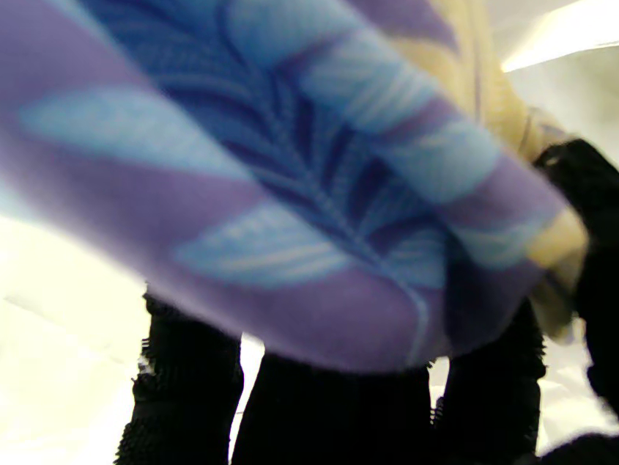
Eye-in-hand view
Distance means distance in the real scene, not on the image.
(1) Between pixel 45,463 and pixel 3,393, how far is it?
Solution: 11.0 centimetres.
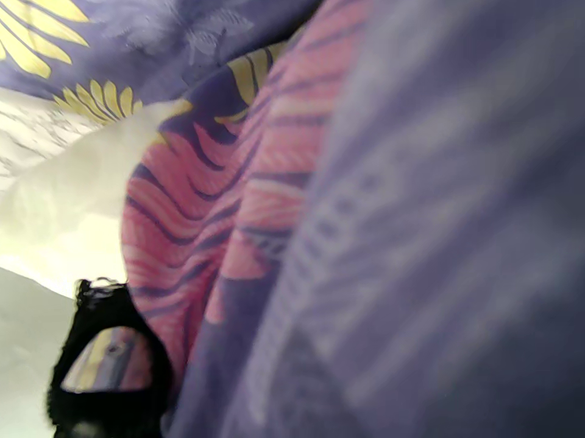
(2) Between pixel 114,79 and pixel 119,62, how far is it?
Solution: 1.5 centimetres.
